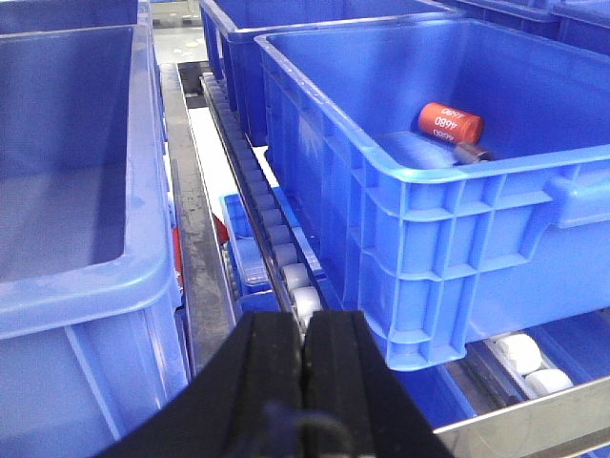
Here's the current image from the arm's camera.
The spot at pixel <594, 248> and the spot at pixel <100, 425>: which of them is farther from the lens?
spot at pixel <594, 248>
Can you see a roller track? Return a boolean.
true
Is an orange cylinder visible? Return a boolean.
true
For the blue bin at <457, 229> and the spot at pixel <217, 397>, whose distance to the camera is larger? (Use "N/A" if it's out of view.)
blue bin at <457, 229>
I'd like to know how much farther the small dark cylinder at <474, 152> is than the spot at pixel <306, 281> from where the camera is. In centimeters, please. (Use "N/A" if it's out of view.)
19.0
The spot at pixel <190, 166> — depth? In centimeters, please.
59.0
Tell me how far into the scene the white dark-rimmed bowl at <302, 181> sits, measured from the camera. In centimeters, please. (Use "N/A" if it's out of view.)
N/A
